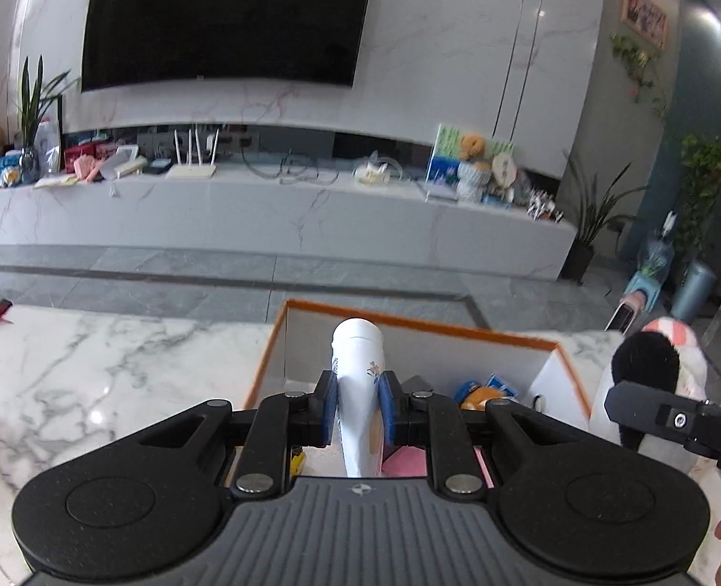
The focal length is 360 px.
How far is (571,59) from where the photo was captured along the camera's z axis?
3.894 ft

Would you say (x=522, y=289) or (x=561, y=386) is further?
(x=522, y=289)

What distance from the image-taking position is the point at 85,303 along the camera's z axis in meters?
0.978

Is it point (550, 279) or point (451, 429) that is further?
point (550, 279)

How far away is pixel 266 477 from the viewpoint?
61 mm

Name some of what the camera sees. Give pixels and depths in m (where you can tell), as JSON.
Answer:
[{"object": "marble table", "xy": [97, 372], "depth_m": 0.331}, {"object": "plush toy", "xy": [654, 363]}, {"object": "orange-rimmed white box", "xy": [406, 327], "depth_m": 0.335}, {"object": "white paper cup", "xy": [359, 358], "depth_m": 0.133}]

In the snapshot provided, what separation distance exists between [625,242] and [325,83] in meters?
1.959

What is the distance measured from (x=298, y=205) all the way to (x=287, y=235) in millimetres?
134

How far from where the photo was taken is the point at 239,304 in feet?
3.717

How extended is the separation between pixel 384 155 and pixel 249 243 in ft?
2.391

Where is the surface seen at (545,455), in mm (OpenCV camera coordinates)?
(40, 35, 63)

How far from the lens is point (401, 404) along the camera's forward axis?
10.4 cm

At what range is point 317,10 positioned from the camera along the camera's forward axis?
1.028 meters

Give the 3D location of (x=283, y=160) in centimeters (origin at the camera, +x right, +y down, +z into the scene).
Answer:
(-33.9, -58.5, 147.2)

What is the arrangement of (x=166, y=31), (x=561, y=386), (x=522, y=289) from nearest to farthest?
1. (x=561, y=386)
2. (x=166, y=31)
3. (x=522, y=289)

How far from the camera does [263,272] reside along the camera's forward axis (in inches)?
51.24

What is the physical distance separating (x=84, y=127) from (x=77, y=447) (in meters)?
1.698

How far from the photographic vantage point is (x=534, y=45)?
1166 mm
